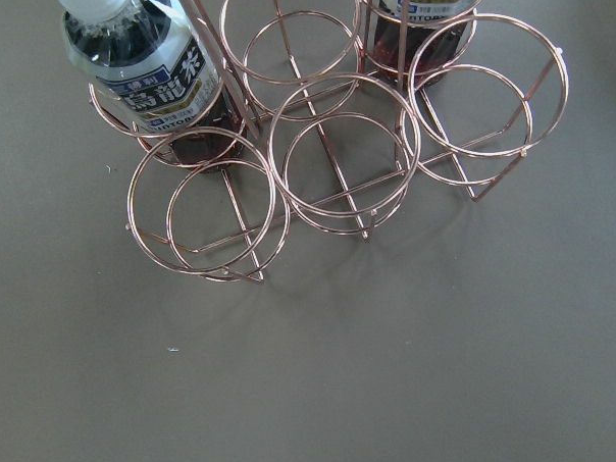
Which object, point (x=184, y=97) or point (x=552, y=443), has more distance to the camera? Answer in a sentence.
That would be point (x=552, y=443).
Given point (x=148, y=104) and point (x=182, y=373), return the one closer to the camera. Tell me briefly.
Point (x=148, y=104).
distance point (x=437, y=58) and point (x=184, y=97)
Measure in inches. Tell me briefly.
Best guess: 7.2 inches.
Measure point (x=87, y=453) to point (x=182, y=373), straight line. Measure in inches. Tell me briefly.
Approximately 3.8 inches.
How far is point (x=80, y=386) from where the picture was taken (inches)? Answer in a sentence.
The camera is 14.8 inches from point (x=80, y=386).
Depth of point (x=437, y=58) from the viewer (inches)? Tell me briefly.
Approximately 13.2 inches.
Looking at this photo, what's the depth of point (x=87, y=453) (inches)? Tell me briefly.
Approximately 14.5 inches.
